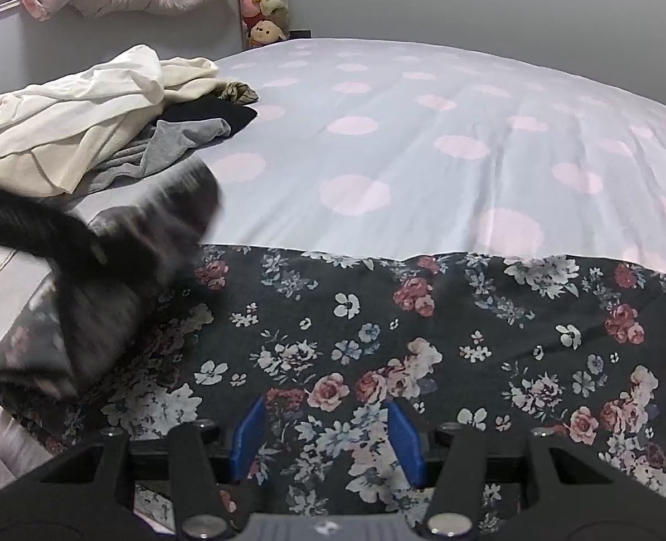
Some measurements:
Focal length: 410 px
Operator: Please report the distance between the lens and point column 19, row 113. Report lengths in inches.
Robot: 15.6 inches.
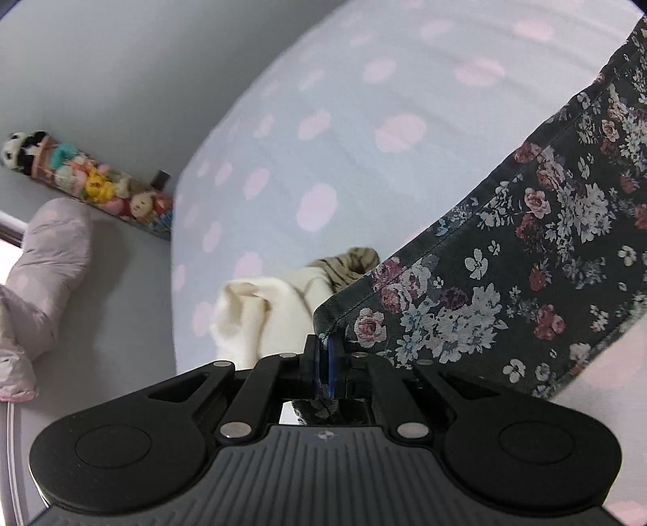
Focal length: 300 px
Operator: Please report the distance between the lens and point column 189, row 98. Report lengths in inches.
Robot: 48.8 inches.
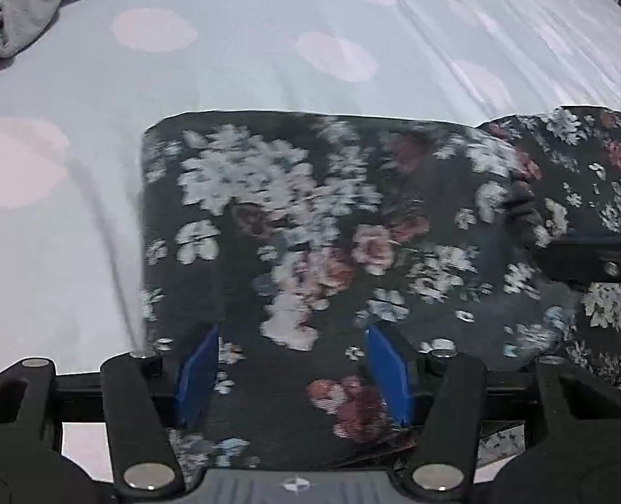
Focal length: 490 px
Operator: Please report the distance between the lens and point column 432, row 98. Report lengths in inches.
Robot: 14.6 inches.
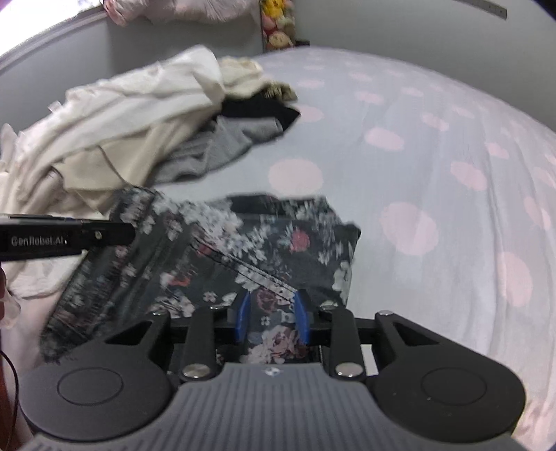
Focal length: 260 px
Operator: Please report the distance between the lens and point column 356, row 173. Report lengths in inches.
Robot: 11.9 inches.
